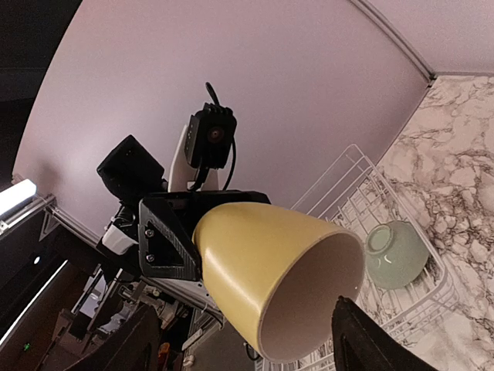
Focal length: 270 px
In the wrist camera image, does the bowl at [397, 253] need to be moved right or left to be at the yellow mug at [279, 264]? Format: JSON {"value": "left"}
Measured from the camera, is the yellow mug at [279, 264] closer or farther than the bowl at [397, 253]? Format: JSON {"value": "closer"}
